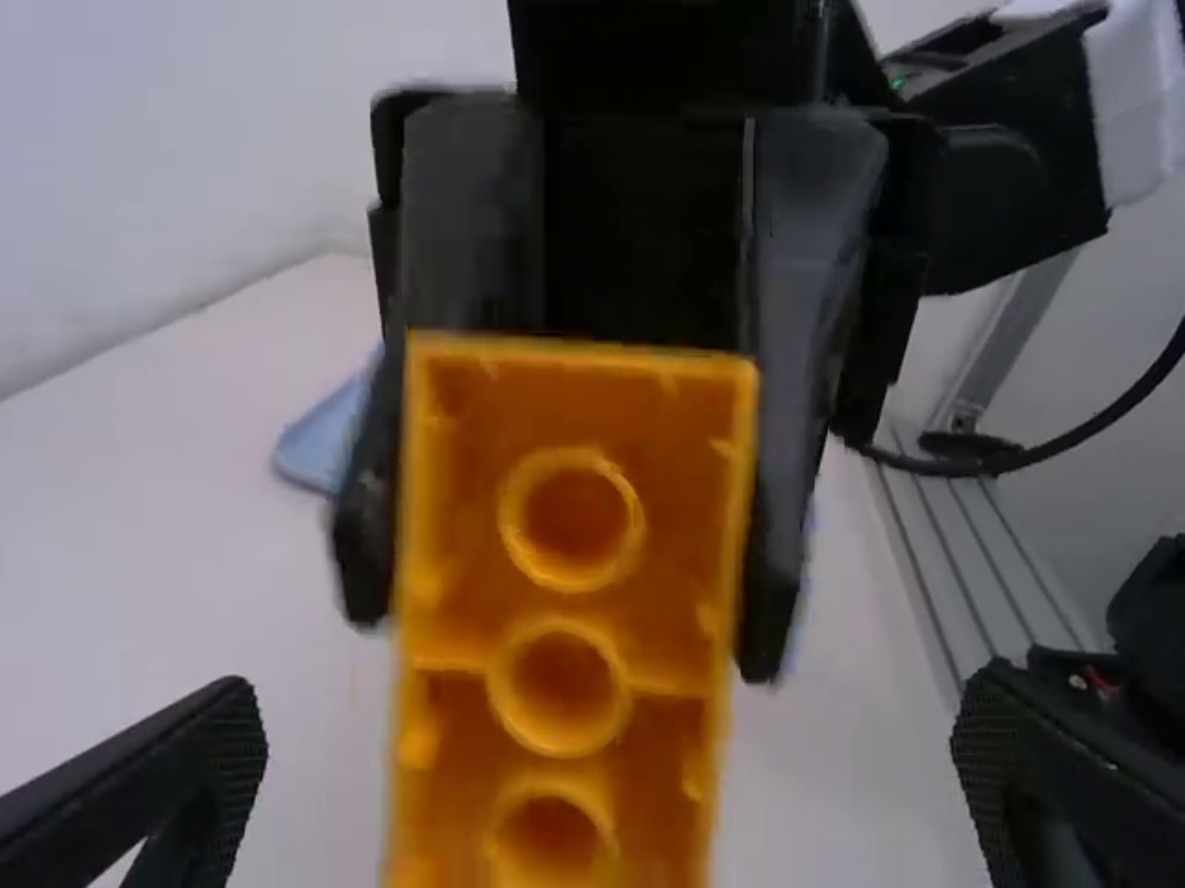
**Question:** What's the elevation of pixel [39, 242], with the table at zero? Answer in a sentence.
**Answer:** Pixel [39, 242] is 3.4 inches above the table.

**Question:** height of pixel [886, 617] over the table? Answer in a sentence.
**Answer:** Relative to the table, the height of pixel [886, 617] is 0.0 inches.

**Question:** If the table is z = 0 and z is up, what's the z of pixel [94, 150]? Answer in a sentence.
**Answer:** Pixel [94, 150] is 5.7 inches above the table.

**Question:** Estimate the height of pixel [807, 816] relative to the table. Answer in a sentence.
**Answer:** Pixel [807, 816] is 0.0 inches above the table.

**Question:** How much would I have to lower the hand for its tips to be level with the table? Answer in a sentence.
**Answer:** The fingertips are 9.5 inches off the table.

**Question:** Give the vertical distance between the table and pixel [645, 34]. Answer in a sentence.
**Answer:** Measured up from the table, pixel [645, 34] is at 12.5 inches.

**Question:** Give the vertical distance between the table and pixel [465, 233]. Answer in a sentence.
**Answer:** Measured up from the table, pixel [465, 233] is at 11.4 inches.

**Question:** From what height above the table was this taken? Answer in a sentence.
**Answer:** The camera is 12.4 inches above the table.

